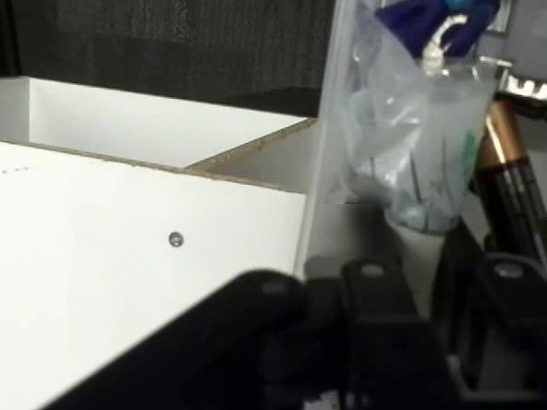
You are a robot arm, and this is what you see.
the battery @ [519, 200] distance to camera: 15.5 cm.
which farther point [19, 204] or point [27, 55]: Point [27, 55].
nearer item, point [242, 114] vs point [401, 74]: Point [401, 74].
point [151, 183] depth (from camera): 34.0 cm.
